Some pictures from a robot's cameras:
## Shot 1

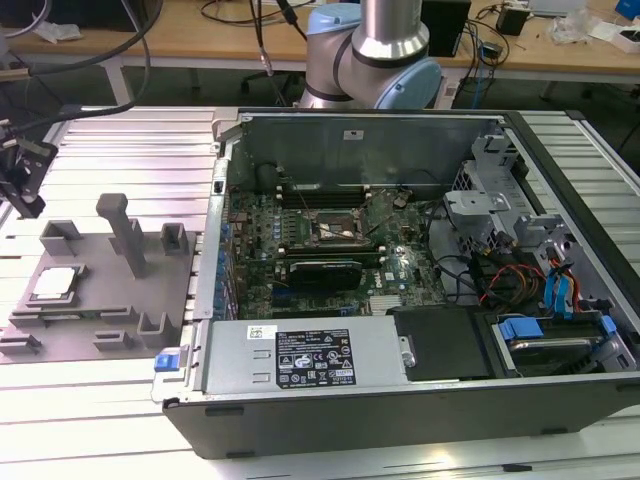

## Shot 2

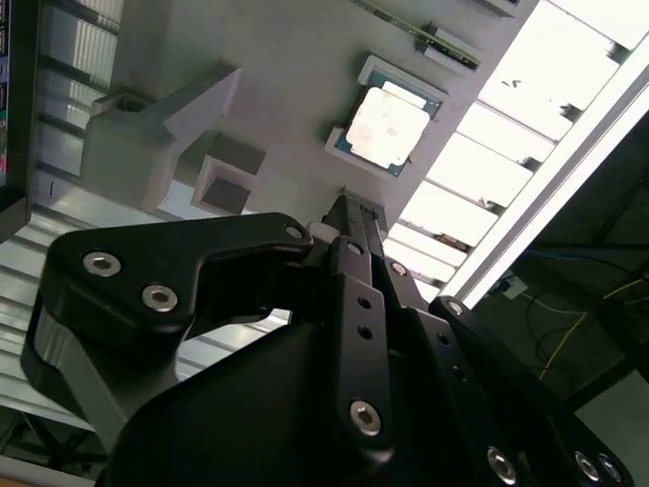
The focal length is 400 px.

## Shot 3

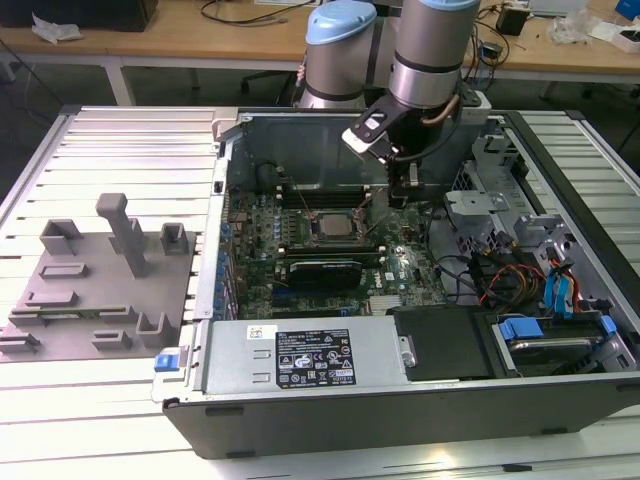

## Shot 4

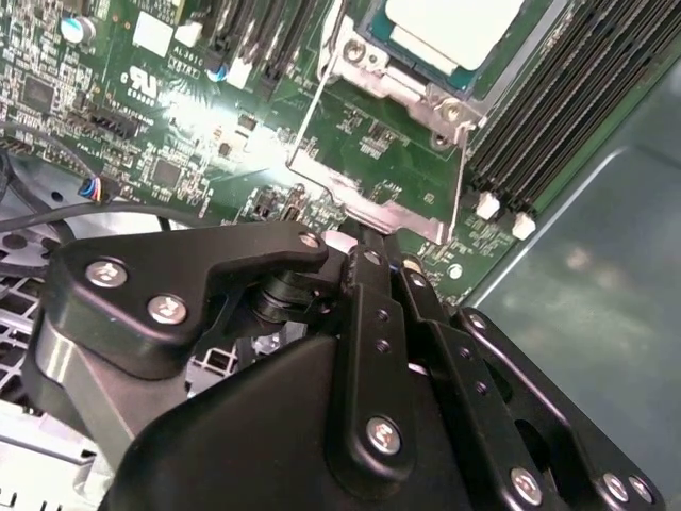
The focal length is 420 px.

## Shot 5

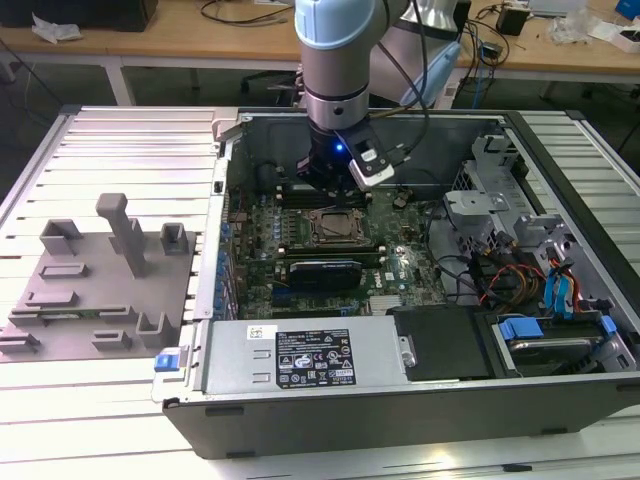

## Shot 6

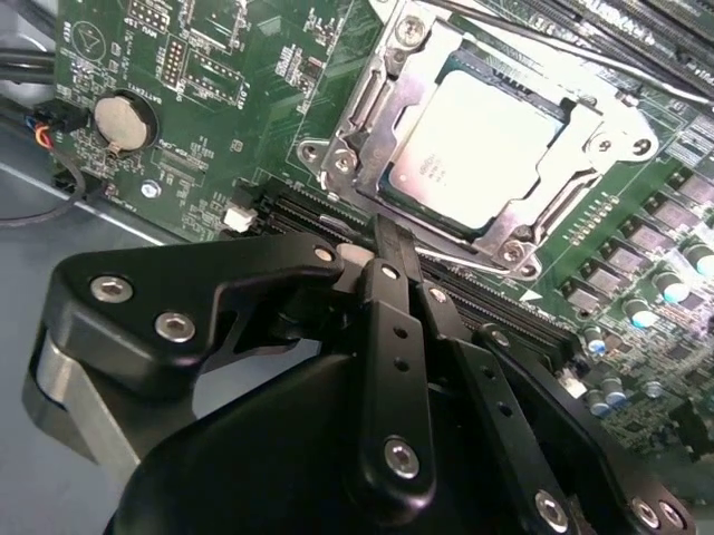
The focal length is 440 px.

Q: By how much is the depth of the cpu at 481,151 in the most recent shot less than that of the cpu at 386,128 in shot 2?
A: 10.9 cm
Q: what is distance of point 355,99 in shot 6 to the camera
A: 14.4 cm
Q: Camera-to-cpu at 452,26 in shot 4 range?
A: 15.6 cm
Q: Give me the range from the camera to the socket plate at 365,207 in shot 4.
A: 16.0 cm
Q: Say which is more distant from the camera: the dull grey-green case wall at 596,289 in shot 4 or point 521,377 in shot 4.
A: the dull grey-green case wall at 596,289 in shot 4
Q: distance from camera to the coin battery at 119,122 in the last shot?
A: 16.1 cm
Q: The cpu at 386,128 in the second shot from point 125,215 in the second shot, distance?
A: 21.5 cm
